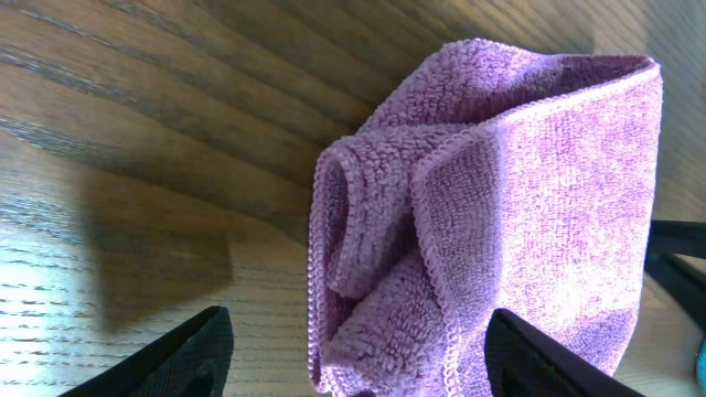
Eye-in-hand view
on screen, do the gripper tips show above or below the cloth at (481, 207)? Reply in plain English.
The gripper tips appear below the cloth at (481, 207) in the shot.
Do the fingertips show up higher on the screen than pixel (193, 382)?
Yes.
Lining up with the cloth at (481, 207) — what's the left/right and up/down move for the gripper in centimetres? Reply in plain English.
Slide 3.8 centimeters to the right and 2.3 centimeters up.
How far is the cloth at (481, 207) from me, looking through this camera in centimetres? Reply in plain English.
The cloth at (481, 207) sits about 10.7 centimeters away.
